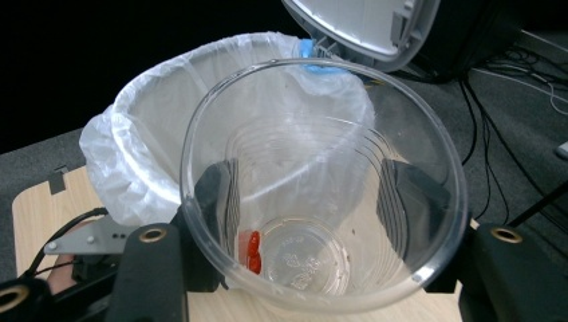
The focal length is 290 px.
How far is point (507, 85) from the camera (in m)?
1.596
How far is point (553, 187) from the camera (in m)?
1.203
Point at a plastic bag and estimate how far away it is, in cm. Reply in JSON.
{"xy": [130, 141], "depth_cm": 22.6}
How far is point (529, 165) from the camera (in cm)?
127.0
